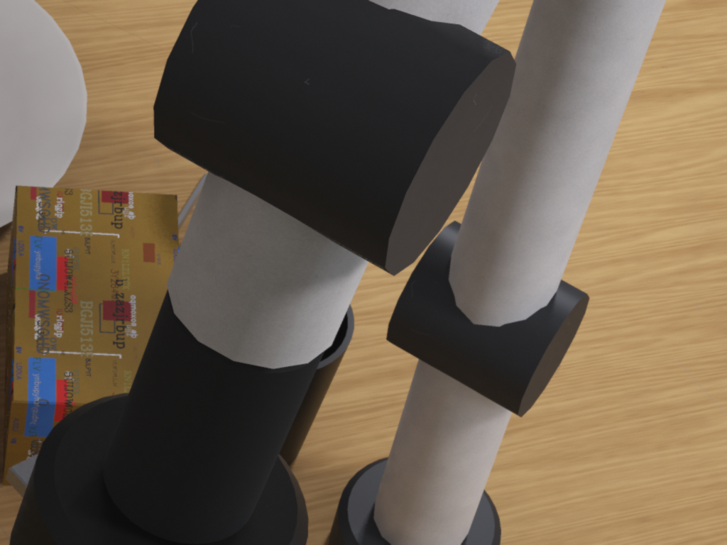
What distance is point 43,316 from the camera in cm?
112.6

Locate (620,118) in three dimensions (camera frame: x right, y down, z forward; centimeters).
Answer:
(9.8, -5.9, 91.9)

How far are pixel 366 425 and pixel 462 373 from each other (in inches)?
8.12

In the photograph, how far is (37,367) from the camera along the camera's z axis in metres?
1.106

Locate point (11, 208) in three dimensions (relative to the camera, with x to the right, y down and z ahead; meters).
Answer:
(-0.179, -0.032, 1.225)

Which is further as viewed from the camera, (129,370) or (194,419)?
(129,370)

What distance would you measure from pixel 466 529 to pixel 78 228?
23.8cm

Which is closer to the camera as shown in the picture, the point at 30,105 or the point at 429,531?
the point at 429,531

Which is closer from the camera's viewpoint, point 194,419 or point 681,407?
point 194,419

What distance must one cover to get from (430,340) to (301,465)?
0.655ft

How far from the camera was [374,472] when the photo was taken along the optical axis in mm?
1140

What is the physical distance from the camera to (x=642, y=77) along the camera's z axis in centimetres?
140.4

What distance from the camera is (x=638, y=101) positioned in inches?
54.72

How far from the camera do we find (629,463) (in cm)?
121.5

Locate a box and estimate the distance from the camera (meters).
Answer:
(79, 301), 1.135 meters

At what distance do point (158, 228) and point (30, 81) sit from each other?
16.9 centimetres

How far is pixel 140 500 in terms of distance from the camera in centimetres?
64.4

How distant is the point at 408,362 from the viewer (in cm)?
123.3
